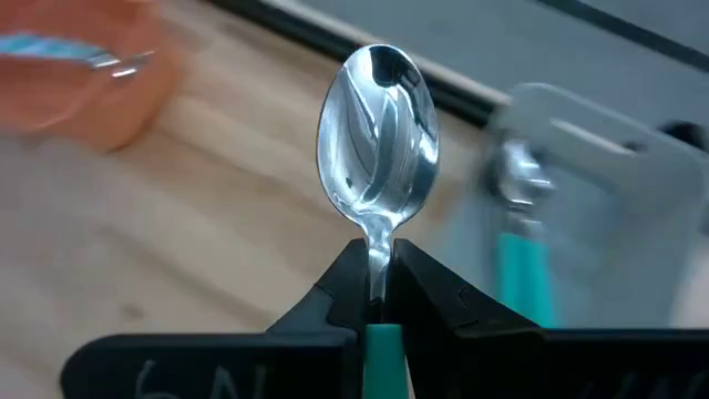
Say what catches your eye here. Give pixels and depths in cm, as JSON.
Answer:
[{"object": "teal-handled spoon", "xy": [378, 125], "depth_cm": 11.4}]

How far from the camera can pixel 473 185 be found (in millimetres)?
300

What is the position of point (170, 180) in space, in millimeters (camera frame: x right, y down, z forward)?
(-159, -14, 314)

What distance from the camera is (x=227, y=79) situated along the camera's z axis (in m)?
0.338

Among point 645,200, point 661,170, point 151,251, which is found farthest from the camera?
point 151,251

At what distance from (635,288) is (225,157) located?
1.081 feet

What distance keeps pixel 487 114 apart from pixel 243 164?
217 millimetres

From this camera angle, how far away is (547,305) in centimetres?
25.1

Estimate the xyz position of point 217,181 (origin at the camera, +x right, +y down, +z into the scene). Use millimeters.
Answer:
(-117, -13, 313)

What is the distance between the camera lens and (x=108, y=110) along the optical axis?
27.0 centimetres

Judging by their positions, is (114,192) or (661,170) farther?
(114,192)

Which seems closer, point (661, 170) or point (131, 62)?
point (661, 170)

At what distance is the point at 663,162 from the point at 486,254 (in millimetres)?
132

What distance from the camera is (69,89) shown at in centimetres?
31.8

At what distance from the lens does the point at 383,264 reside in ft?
0.315

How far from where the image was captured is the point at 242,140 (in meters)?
0.322

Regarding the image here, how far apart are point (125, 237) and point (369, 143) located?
0.912 ft

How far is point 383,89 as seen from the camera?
0.115m
